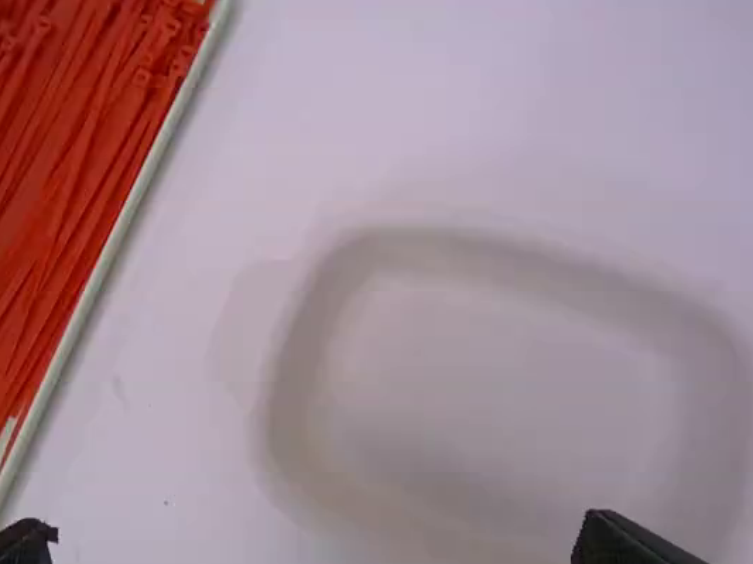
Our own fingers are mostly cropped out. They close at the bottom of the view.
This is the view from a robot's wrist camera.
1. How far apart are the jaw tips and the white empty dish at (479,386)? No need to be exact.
177 millimeters.
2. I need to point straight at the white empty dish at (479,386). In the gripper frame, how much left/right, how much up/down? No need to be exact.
75 millimeters to the right / 56 millimeters down.
